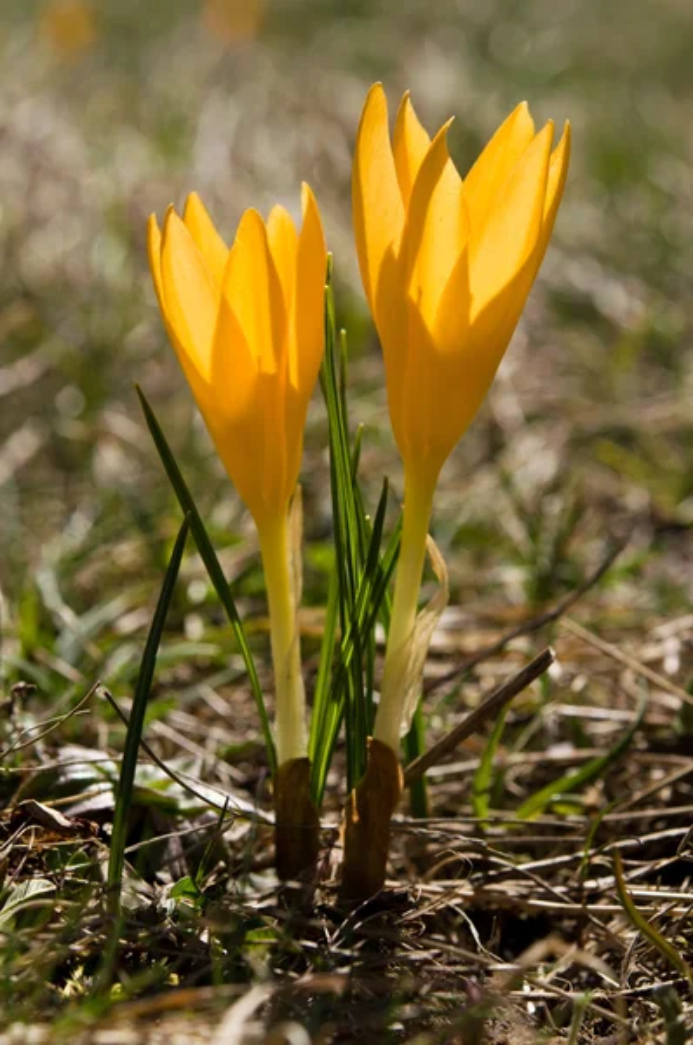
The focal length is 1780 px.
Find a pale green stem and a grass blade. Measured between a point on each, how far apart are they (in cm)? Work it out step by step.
Pale green stem: at (404, 605), depth ≈ 22.4 cm
Grass blade: at (140, 723), depth ≈ 22.1 cm
Offset in the image plane ≈ 3.6 cm
Depth offset = 22.4 − 22.1 = 0.3 cm
Distance = √(offset in the image plane² + depth offset²) = √(3.6² + 0.3²) = 3.6 cm
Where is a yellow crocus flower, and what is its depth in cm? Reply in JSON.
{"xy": [441, 298], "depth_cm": 20.5}
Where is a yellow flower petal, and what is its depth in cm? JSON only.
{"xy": [375, 192], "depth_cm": 20.9}
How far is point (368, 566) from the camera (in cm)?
23.0
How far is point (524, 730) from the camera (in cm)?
29.9
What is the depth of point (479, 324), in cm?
20.6
